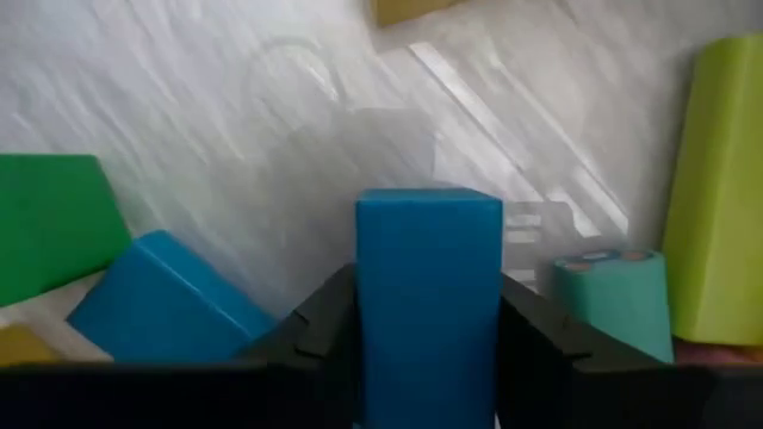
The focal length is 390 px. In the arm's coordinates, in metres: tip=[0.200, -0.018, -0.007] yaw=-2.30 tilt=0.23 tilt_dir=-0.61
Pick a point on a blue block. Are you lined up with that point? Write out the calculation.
Blue block: at (429, 298)
Spot straight below the gripper: (417, 281)
Gap right in the image ~ 0.000 m
Gap up in the image ~ 0.006 m, ignoring height (the point only appears below the landing spot because of the viewpoint)
Image right, in the arm's axes = (cos(yaw), sin(yaw)) = (cos(-2.30), sin(-2.30)) = (-0.666, -0.746)
Image up, in the arm's axes = (-sin(yaw), cos(yaw)) = (0.746, -0.666)
Move = gap right * image right + gap up * image up = 0.000 * (-0.666, -0.746) + 0.006 * (0.746, -0.666) = (0.004, -0.004) m
Target = tip + move = (0.200, -0.018) + (0.004, -0.004) = (0.204, -0.022) m
Distance to move = sqrt(0.004**2 + (-0.004)**2) = 0.006 m
Lined up (within 0.02 m)? 0.006 < 0.02, so yes
